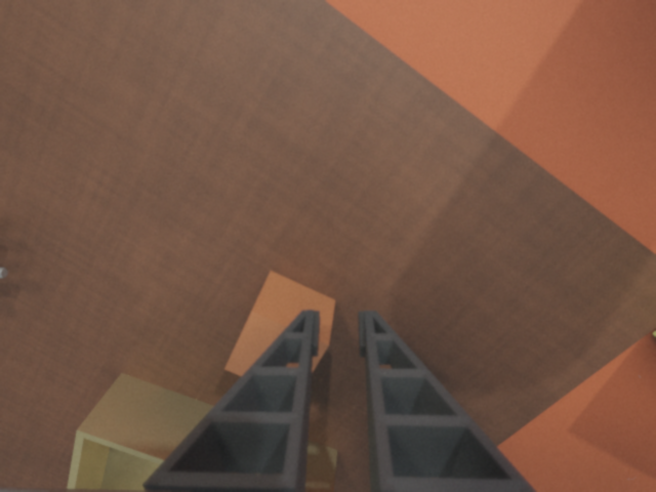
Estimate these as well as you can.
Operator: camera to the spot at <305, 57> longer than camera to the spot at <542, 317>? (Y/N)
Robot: N
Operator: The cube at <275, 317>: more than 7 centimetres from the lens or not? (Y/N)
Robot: Y
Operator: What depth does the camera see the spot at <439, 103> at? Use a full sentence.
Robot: The spot at <439, 103> sits 13.6 centimetres from the camera.
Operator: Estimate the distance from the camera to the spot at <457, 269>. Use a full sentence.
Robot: The estimated depth of the spot at <457, 269> from the camera is 16.0 centimetres.
